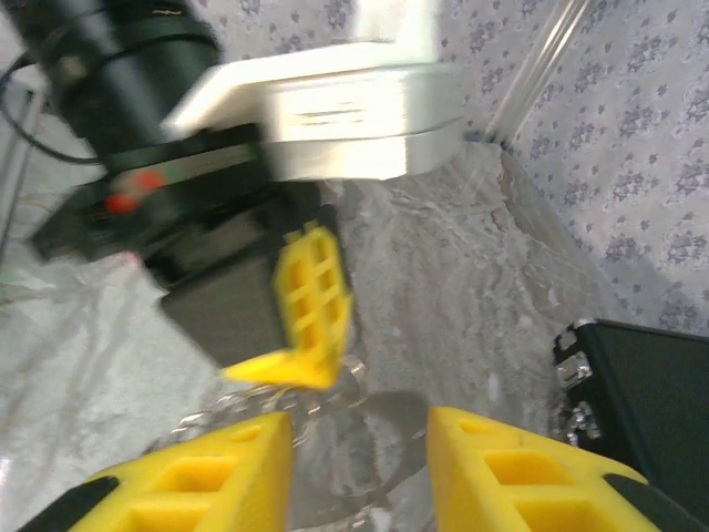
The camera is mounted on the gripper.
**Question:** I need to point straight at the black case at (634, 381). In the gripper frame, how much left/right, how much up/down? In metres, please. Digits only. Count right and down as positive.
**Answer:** [0.264, 0.201]

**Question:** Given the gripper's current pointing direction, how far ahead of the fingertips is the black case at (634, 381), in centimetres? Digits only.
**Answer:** 25.1

